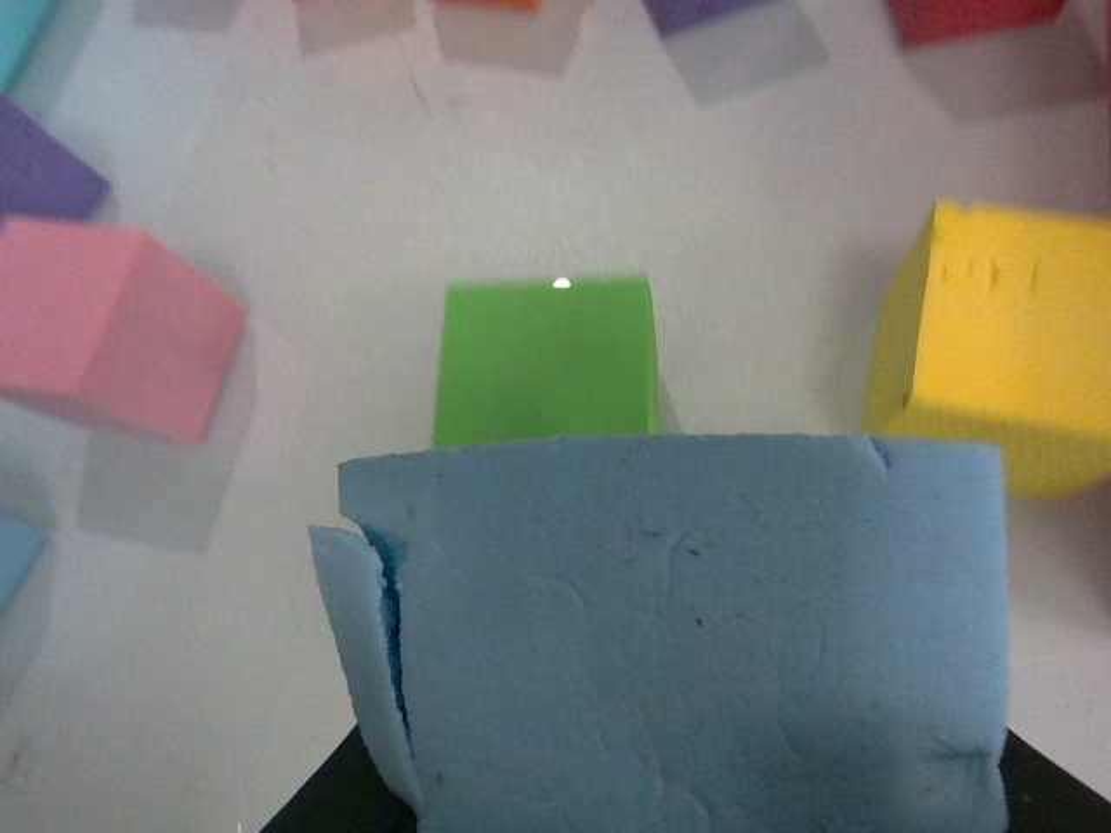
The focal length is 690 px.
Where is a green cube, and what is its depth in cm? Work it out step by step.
Location: (547, 365)
Edge pixels: (439, 366), (656, 352)
Apparent size = √((656 - 439)² + (366 - 352)²) = 217 px
Actual size ≈ 6.2 cm
Depth = focal length × actual size / apparent size = 690 × 6.2 / 217 = 19.7 cm
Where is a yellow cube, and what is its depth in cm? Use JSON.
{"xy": [999, 346], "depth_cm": 17.7}
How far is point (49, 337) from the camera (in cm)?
22.6
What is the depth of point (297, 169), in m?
0.318
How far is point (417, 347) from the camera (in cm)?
27.8
